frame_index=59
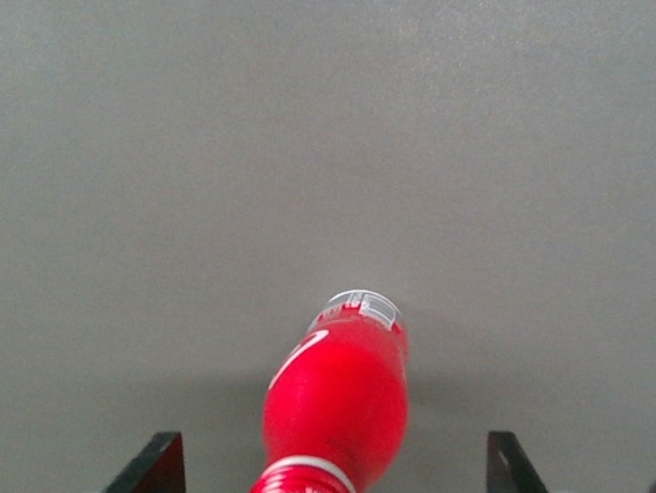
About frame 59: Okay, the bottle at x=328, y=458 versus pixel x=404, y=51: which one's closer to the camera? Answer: The bottle at x=328, y=458.
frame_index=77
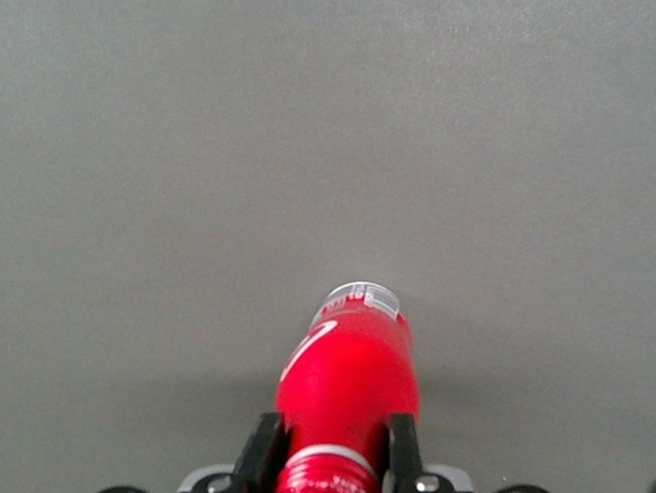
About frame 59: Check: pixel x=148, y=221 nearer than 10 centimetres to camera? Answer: No.
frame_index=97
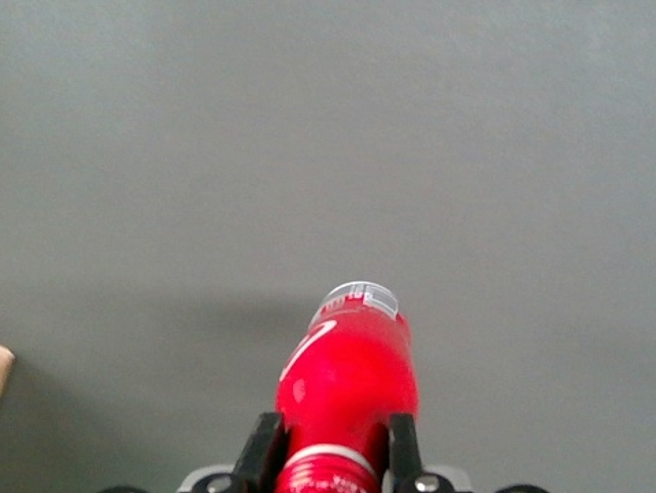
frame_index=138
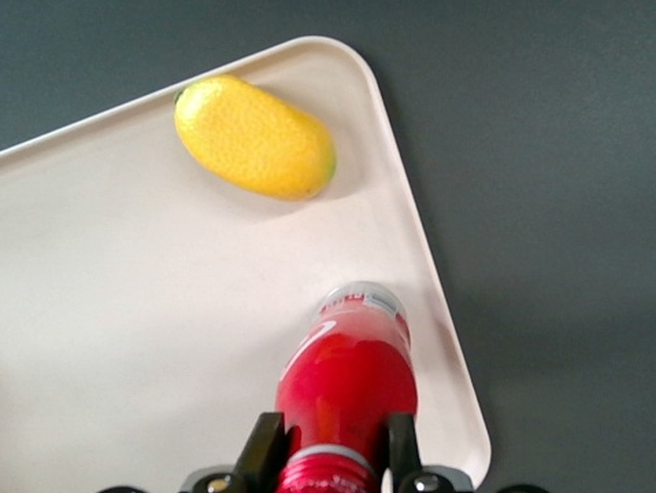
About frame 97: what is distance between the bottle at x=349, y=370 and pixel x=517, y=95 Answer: 43.2 centimetres.
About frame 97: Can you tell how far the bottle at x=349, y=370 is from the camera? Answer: 16.0 centimetres.
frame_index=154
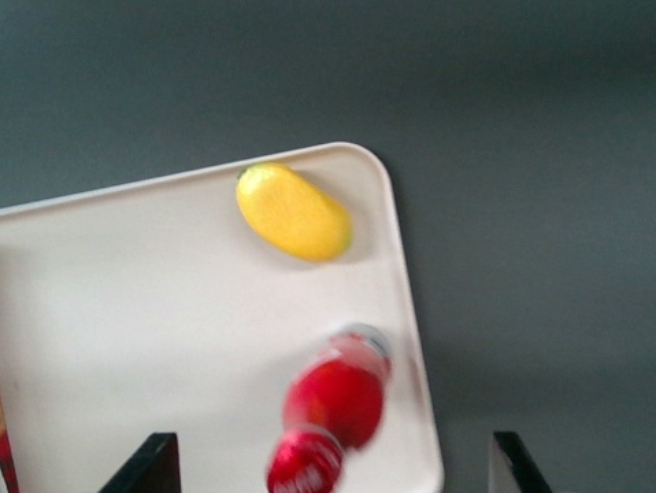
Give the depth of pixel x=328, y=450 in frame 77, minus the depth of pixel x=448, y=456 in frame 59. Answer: -17.3 centimetres.
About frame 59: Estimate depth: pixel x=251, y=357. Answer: 30.4 centimetres.
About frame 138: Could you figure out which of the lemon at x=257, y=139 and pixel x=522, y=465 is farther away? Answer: Pixel x=522, y=465.
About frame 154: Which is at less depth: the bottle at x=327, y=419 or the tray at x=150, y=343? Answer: The bottle.
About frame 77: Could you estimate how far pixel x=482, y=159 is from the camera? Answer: 27.7 centimetres.
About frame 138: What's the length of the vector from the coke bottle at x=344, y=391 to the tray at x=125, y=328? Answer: 20.5 centimetres.
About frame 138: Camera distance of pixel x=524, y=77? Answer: 27.1 centimetres.
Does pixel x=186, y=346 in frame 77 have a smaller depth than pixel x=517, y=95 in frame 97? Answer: Yes.
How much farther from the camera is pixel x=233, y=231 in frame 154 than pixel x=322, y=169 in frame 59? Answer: 9.6 centimetres.
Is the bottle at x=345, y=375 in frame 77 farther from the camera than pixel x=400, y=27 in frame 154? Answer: No.
